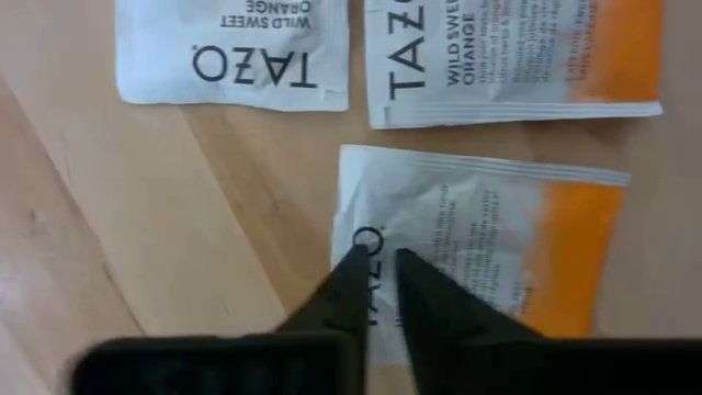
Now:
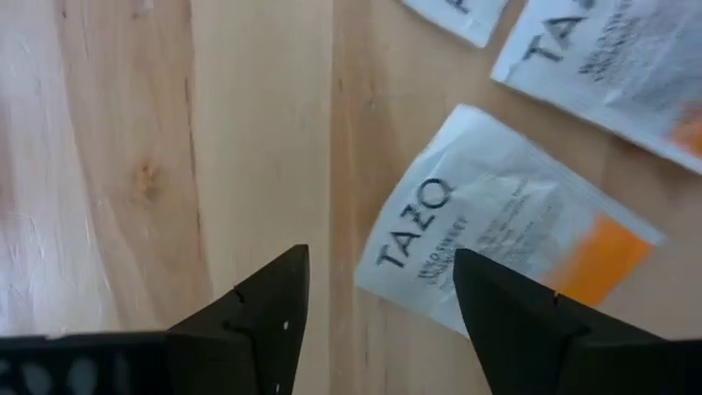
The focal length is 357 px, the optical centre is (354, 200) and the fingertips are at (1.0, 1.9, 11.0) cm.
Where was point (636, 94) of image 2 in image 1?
[516, 76]
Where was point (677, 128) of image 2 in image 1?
[576, 87]
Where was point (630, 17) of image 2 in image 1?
[465, 12]
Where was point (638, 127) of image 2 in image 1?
[539, 104]
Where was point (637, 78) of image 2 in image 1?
[508, 62]
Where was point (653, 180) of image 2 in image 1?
[588, 142]
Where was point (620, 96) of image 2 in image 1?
[501, 86]
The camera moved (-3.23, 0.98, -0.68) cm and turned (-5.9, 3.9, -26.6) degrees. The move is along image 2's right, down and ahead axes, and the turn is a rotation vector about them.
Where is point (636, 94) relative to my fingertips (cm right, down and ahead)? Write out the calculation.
Match in image 1: (516, 76)
Lens distortion: small
Without the rotation = (516, 76) rotated by (5.9, -3.9, 26.6) degrees = (539, 121)
Parallax in x = 539 - 636 = -97 px
Pixels from centre = 539 - 354 = 185 px
Depth = (focal length * move right - pixels from centre * move ahead) / parallax = (357 * (-3.23) - 185 * (-0.68)) / (-97) = (-1153.11 - (-125.8)) / (-97) = -1027.31 / (-97) = 10.6 cm
Right of the camera ≈ 8.6 cm
Down from the camera ≈ -3.2 cm
From the fingertips = (right, down, depth) - fingertips = (8.6, -3.2, 10.6) - (1.0, 1.9, 11.0) = (7.6, -5.1, -0.4) cm
Would the fingertips close on that exact spot? no
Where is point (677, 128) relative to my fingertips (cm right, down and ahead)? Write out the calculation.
Match in image 1: (576, 87)
Lens distortion: small
Without the rotation = (576, 87) rotated by (5.9, -3.9, 26.6) degrees = (583, 158)
Parallax in x = 583 - 677 = -94 px
Pixels from centre = 583 - 354 = 229 px
Depth = (focal length * move right - pixels from centre * move ahead) / parallax = (357 * (-3.23) - 229 * (-0.68)) / (-94) = (-1153.11 - (-155.72)) / (-94) = -997.39 / (-94) = 10.6 cm
Right of the camera ≈ 9.8 cm
Down from the camera ≈ -2.2 cm
From the fingertips = (right, down, depth) - fingertips = (9.8, -2.2, 10.6) - (1.0, 1.9, 11.0) = (8.8, -4.1, -0.4) cm
Would the fingertips close on that exact spot? no
